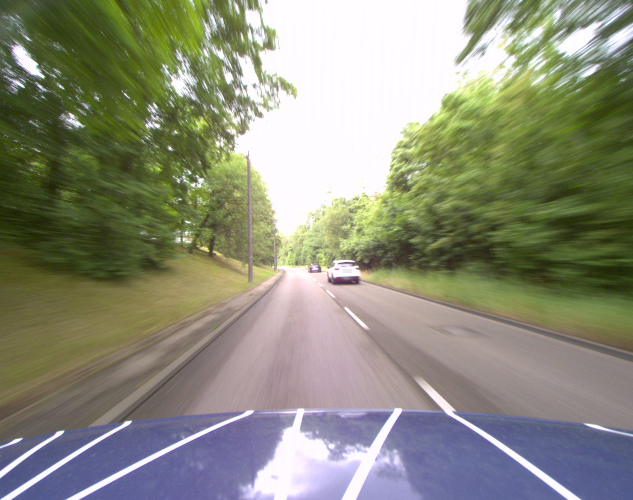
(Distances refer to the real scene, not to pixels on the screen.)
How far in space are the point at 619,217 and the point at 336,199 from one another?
30722 mm

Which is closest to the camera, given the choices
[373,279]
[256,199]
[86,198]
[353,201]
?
[86,198]

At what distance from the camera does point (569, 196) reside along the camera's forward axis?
9.17 metres

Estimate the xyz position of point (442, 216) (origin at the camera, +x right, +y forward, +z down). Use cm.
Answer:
(546, 1302, -142)

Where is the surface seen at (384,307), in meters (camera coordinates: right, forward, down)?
(2.37, 10.28, 2.06)

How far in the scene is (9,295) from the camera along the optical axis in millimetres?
5360

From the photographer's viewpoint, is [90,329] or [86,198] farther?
[86,198]

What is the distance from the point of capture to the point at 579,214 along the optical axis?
694 cm

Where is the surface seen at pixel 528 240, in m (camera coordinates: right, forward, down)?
(5.40, 7.71, -0.22)

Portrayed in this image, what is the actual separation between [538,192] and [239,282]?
51.3 ft

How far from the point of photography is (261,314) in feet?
31.4

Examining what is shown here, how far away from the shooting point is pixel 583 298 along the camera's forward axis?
6800 millimetres

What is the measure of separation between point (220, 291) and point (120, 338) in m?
8.61

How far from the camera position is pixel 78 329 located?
17.5 ft

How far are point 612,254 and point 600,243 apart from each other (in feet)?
1.11

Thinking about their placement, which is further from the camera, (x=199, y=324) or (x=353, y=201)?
(x=353, y=201)

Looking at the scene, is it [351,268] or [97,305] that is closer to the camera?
[97,305]

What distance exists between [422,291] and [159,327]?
9.78m

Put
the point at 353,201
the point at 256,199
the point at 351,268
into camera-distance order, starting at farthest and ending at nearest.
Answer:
the point at 353,201 > the point at 256,199 > the point at 351,268

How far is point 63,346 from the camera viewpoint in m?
4.56

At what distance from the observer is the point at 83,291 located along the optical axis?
6.94 metres

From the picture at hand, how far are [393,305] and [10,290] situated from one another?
10.5m

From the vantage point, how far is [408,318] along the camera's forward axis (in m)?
8.34
